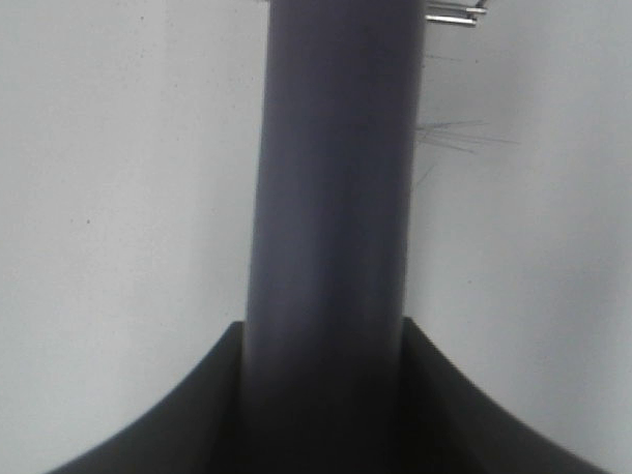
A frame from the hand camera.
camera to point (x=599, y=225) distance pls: Around 22.7 centimeters.
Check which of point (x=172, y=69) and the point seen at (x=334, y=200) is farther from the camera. Probably point (x=172, y=69).
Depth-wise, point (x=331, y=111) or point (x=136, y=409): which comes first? Point (x=331, y=111) sits closer.
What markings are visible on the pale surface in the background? Small dark specks and a few thin dark lines.
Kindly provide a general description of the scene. A long, dark, smooth object runs from the top of the view down to the bottom, where dark shapes spread out on both sides of it. Behind it is a pale grey surface with small specks and a few thin dark lines. Part of a shiny metallic item is visible at the top edge, to the right of the dark object.
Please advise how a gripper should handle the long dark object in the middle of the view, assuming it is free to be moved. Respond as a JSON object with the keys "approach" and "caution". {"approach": "Close the jaws evenly on its two long sides, across its narrow dimension.", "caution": "Use moderate force at first, as its material and weight are not clear from the photo."}
